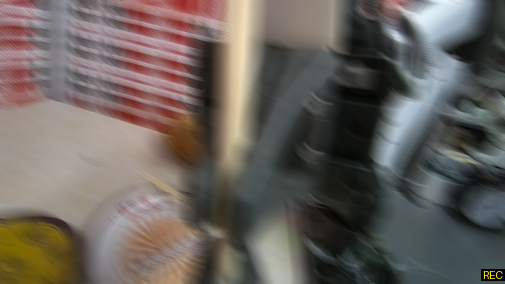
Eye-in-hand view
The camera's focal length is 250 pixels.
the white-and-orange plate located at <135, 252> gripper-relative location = 0.111 metres left, then 0.200 metres down, then 0.135 metres forward
